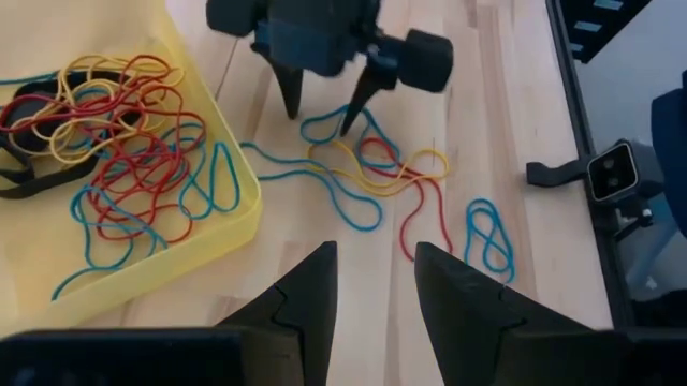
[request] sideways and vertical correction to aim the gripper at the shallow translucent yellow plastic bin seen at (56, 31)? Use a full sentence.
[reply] Centering the claw on the shallow translucent yellow plastic bin means moving it 29.5 centimeters to the left and 9.2 centimeters up.
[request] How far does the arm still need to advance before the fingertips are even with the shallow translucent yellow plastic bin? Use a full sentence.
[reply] The remaining forward travel before the fingers are even with the shallow translucent yellow plastic bin is 27.4 centimeters.
